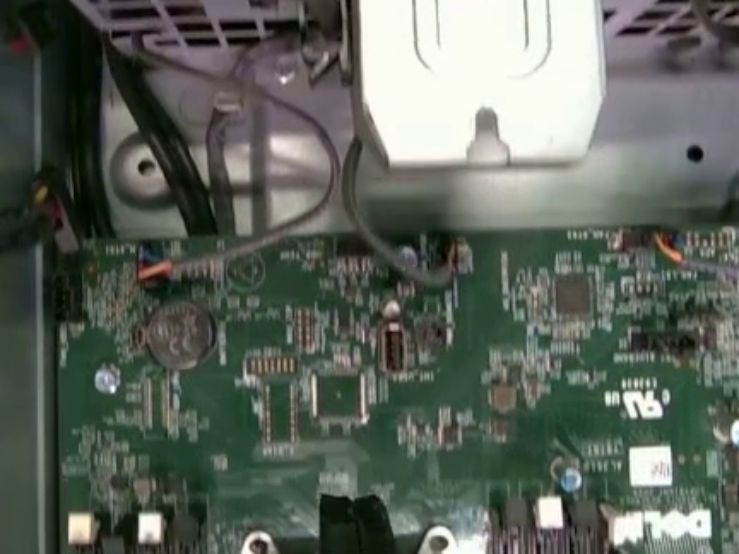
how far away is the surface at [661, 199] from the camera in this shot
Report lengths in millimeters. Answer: It's roughly 234 millimeters from the lens.
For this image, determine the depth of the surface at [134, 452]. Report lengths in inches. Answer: 8.2 inches.
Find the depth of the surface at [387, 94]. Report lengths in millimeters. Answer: Depth: 131 millimeters.
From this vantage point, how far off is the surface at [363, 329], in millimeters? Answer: It's about 214 millimeters away.
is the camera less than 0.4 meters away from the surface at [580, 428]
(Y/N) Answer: Y.
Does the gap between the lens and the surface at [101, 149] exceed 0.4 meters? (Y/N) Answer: N.
